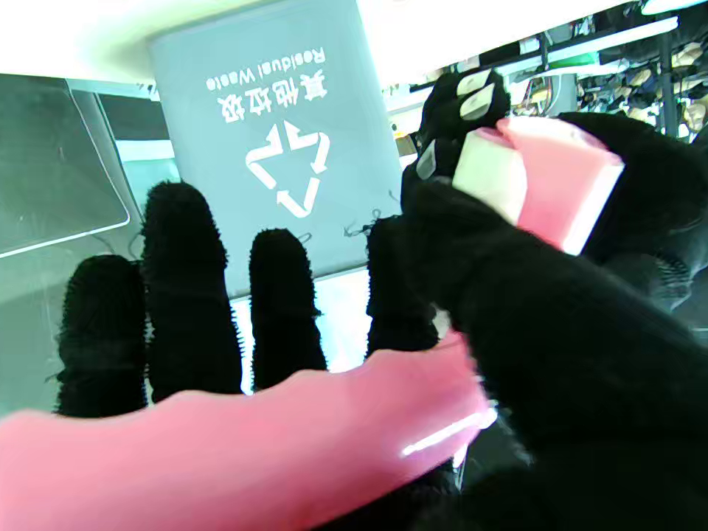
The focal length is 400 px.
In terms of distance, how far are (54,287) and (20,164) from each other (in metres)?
0.130

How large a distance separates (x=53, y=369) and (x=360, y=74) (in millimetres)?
399

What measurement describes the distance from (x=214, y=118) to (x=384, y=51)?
1.178ft

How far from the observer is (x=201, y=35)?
1.117ft

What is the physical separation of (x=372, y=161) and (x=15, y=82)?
0.382 m

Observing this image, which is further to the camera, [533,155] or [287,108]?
[287,108]

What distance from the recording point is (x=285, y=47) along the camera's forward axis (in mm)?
346

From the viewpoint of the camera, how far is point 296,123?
1.169ft

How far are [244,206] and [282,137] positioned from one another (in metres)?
0.071

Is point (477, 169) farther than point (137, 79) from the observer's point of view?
No

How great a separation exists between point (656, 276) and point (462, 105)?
3.64 inches

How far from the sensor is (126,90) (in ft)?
1.698

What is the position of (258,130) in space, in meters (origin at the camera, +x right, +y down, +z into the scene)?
(-0.086, -0.120, 0.356)

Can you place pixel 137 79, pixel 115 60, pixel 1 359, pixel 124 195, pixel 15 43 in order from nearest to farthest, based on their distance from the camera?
pixel 15 43 < pixel 1 359 < pixel 115 60 < pixel 137 79 < pixel 124 195

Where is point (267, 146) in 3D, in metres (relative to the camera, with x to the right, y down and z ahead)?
(-0.078, -0.107, 0.358)

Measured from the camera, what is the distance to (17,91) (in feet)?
1.286

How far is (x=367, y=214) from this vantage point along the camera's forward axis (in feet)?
1.217

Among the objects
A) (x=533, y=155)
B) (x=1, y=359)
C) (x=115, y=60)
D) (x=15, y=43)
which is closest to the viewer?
(x=533, y=155)

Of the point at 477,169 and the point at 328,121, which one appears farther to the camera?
the point at 328,121

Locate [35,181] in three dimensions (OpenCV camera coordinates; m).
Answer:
(-0.331, -0.087, 0.392)

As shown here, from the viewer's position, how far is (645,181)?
16.9cm

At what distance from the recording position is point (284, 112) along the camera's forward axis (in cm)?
35.4

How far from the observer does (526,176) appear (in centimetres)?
12.0
